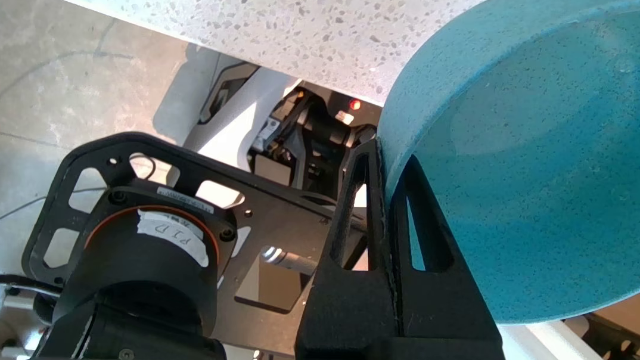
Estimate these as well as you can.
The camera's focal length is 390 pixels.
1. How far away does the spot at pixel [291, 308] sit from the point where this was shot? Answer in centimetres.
~35.5 cm
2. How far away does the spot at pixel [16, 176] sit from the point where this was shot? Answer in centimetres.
~110.5 cm
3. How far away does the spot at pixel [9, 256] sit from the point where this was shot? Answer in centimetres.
~123.7 cm
